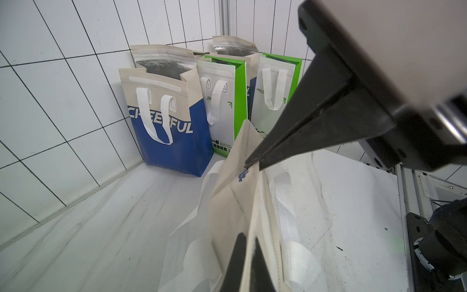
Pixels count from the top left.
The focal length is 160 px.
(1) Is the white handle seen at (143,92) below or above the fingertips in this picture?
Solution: above
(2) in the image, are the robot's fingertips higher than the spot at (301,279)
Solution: yes
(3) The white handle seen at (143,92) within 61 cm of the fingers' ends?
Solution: yes
